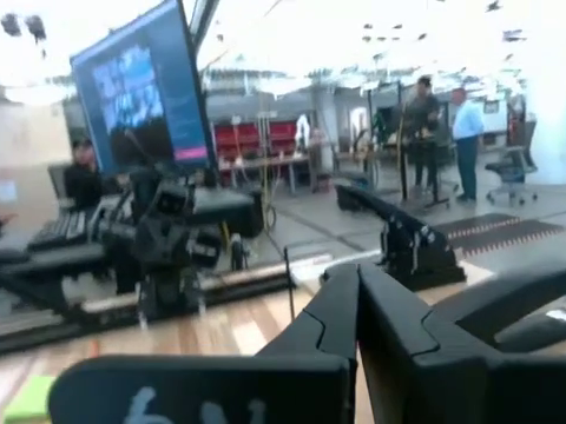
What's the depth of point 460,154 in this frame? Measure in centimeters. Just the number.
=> 463.2
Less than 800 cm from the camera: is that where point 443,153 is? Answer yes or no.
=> yes
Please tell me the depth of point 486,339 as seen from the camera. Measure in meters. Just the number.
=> 0.257
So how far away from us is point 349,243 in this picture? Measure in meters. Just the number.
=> 3.904
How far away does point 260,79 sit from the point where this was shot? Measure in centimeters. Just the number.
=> 520.5
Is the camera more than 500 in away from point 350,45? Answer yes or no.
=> no
